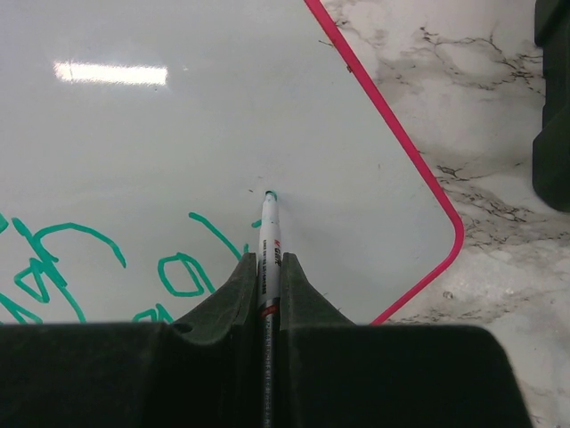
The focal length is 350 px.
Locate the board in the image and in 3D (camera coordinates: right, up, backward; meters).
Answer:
(179, 134), at (-0.052, 0.040, -0.169)

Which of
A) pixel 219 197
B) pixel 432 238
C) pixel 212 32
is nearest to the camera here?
pixel 212 32

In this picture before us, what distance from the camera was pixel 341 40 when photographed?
0.170 metres

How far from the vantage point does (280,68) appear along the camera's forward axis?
16.9cm

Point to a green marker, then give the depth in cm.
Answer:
[269, 236], 15.2 cm

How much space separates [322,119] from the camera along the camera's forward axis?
7.13 inches

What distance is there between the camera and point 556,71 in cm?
23.2

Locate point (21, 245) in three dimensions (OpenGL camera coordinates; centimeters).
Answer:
(-13.2, -1.5, -17.1)

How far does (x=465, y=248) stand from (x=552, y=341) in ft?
0.263

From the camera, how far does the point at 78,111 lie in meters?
0.157

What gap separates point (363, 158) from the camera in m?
0.193

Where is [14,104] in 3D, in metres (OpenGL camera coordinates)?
(-0.119, 0.049, -0.151)

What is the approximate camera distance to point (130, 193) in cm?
17.4

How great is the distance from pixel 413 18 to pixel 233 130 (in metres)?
0.217

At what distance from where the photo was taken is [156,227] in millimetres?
183

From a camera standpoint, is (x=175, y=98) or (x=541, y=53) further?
(x=541, y=53)

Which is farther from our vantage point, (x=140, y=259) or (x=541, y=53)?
(x=541, y=53)

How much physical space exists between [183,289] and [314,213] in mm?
86

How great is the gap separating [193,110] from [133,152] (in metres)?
0.036
